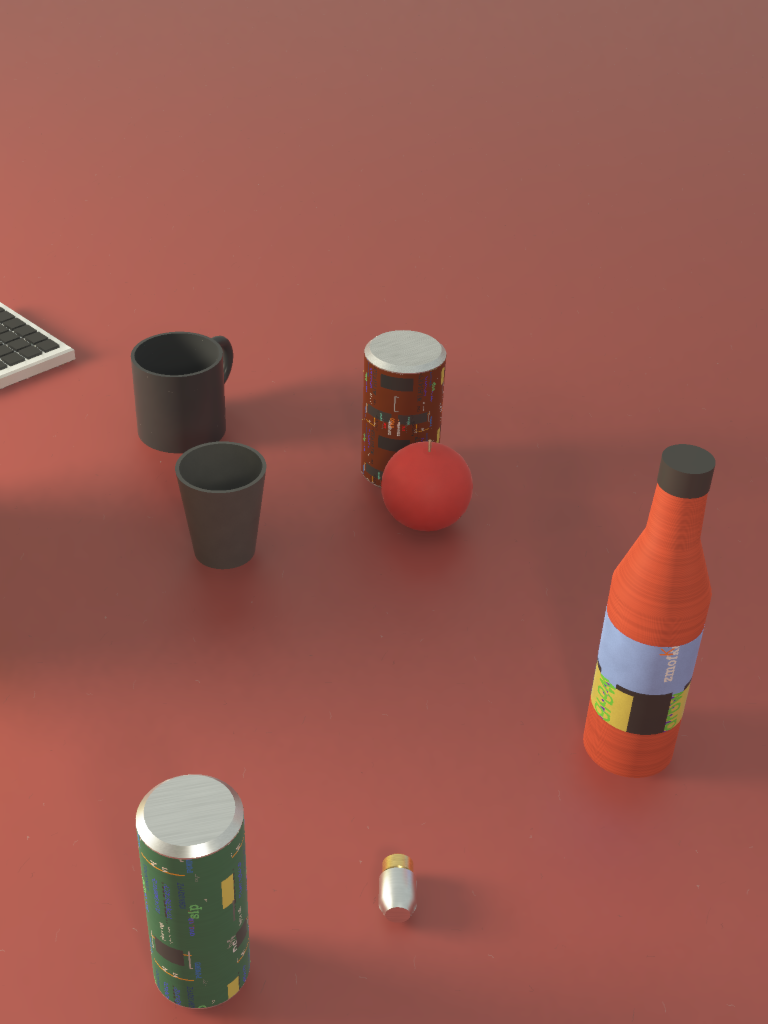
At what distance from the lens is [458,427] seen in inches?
46.33

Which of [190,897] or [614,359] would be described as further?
[614,359]

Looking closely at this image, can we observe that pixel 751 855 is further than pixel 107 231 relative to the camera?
No

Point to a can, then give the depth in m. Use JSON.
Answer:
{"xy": [400, 396], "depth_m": 1.032}

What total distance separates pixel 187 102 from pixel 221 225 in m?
0.415

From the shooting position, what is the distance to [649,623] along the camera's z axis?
0.770 m

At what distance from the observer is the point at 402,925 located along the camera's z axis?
2.459ft

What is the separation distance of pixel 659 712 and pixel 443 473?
0.923ft

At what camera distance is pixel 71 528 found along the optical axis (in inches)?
40.82

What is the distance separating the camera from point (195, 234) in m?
1.483

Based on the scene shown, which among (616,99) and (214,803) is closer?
(214,803)

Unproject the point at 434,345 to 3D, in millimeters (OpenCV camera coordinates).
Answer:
(41, -134, 1048)

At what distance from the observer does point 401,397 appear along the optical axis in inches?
40.67

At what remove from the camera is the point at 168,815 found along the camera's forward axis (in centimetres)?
63.8

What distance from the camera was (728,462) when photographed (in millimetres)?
1147

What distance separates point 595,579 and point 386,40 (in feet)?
4.467

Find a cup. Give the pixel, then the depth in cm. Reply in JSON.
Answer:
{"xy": [222, 512], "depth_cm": 96.1}

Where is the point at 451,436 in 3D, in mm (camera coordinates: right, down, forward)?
(60, -68, 1164)

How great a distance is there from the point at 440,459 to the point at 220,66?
117.0cm
